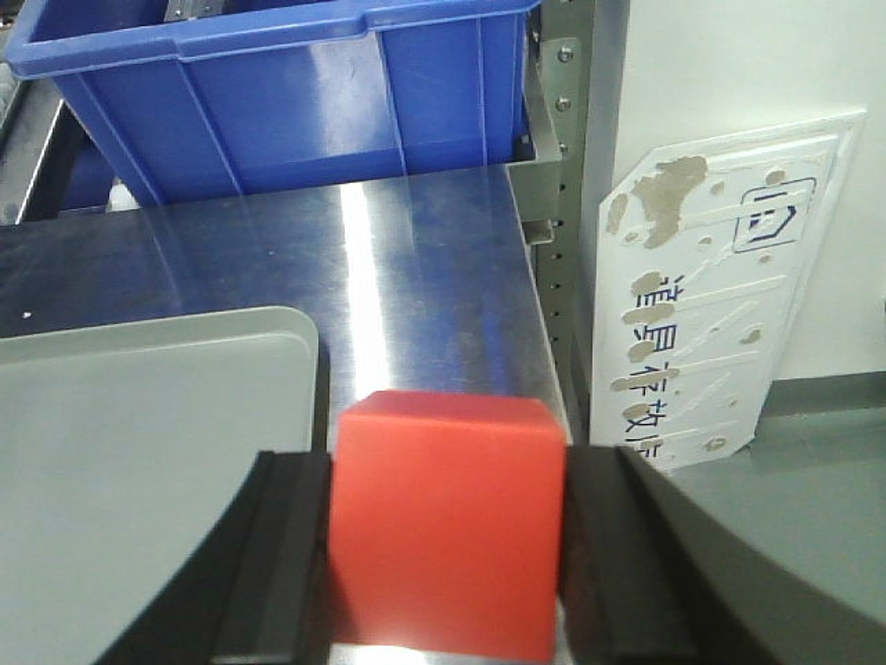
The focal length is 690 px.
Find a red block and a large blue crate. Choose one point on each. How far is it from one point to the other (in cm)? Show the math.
Red block: pixel (447, 481), depth ≈ 9.7 cm
Large blue crate: pixel (272, 96), depth ≈ 48.5 cm
Offset across the image ≈ 21.1 cm
Depth offset = 48.5 - 9.7 = 38.8 cm
Distance = sqrt(offset across the image^2 + depth offset^2) = sqrt(21.1^2 + 38.8^2) = 44.2 cm
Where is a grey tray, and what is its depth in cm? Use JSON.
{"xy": [136, 426], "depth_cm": 38.9}
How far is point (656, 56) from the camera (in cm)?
70.2
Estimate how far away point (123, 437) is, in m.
0.39
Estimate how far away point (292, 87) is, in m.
0.48
